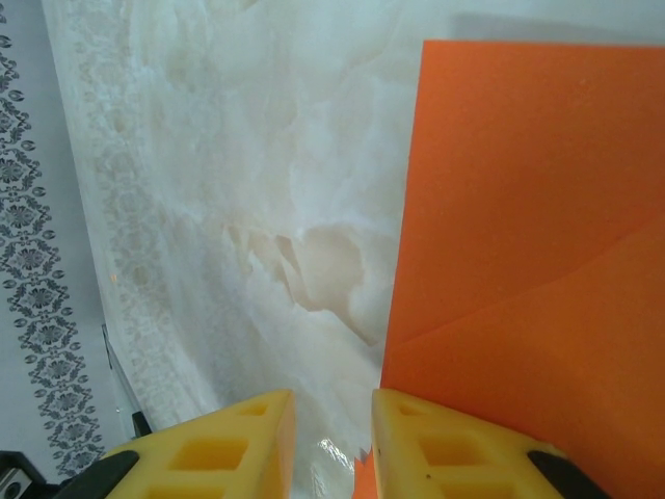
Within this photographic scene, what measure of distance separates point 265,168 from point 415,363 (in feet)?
0.235

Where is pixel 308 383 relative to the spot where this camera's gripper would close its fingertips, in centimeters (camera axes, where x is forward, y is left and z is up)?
(3.5, 0.8, -0.5)

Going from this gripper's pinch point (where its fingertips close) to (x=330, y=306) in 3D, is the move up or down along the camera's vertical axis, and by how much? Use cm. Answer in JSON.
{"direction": "up", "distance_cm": 2.1}

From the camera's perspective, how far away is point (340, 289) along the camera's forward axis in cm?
10.4

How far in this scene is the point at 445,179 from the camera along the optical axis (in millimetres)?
71

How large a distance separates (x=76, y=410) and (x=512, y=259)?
2.474 ft

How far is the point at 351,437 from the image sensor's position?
0.115 metres

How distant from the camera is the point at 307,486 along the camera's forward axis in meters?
0.145

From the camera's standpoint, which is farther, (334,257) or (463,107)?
(334,257)

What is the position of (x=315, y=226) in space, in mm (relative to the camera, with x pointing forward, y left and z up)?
(107, 5, 7)

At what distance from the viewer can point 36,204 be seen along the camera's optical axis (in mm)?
526

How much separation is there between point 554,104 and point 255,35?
0.087 meters

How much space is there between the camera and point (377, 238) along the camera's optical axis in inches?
3.52

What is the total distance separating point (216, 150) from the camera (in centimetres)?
14.8

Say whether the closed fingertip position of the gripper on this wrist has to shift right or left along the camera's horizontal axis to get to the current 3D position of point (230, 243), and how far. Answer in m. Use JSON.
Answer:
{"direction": "left", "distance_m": 0.040}

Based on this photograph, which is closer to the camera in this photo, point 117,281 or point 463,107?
point 463,107

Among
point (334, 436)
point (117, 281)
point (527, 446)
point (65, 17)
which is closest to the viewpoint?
point (527, 446)

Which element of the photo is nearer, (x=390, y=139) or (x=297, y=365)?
(x=390, y=139)

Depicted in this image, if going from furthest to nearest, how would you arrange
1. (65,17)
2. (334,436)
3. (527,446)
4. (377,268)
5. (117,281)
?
(117,281) → (65,17) → (334,436) → (377,268) → (527,446)

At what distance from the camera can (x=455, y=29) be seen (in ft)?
0.213

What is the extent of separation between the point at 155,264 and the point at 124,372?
0.323m

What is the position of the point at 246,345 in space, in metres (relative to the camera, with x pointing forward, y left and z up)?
(0.163, 0.034, -0.037)

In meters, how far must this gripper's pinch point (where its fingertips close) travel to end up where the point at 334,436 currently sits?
0.035

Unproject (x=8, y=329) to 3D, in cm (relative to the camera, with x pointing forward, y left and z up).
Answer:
(55.2, 44.3, -10.3)

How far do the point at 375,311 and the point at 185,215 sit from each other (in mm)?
129

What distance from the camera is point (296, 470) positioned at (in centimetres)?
14.9

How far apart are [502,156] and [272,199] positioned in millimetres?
75
